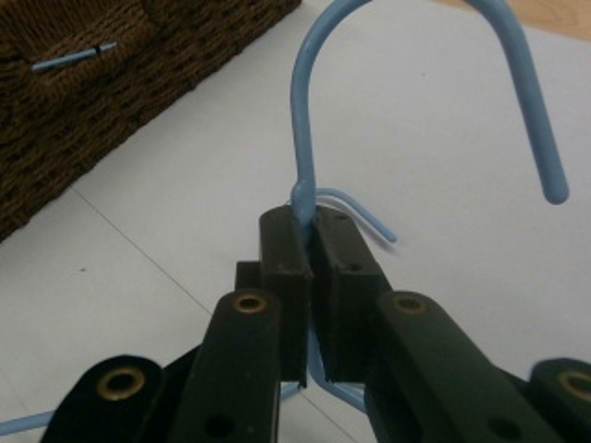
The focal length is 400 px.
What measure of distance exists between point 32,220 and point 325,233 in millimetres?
232

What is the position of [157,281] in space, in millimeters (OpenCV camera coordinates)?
(-75, 33, 215)

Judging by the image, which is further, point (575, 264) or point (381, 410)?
point (575, 264)

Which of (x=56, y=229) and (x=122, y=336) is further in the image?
(x=56, y=229)

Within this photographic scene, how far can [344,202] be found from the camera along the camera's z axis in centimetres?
22.8

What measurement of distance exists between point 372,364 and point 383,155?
7.46 inches

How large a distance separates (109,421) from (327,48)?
31.0 centimetres

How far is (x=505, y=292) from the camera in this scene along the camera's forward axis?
0.648 ft

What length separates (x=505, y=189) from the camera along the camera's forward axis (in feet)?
0.750

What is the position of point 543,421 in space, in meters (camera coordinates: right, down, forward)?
(0.029, 0.023, 0.048)

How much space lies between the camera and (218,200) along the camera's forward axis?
0.241 m

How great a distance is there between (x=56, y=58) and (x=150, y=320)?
15.0cm

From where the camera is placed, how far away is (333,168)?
246 mm

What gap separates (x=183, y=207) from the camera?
0.788ft

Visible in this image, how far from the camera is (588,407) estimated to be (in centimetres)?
5.4

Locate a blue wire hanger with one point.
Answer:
[301,109]

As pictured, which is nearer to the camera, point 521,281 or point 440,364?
point 440,364

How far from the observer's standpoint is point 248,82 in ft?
0.976
